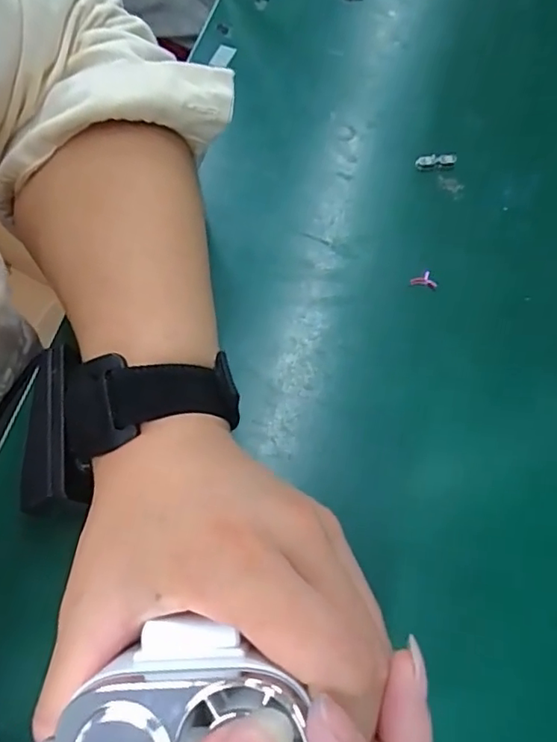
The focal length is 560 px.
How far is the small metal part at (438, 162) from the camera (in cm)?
35.0
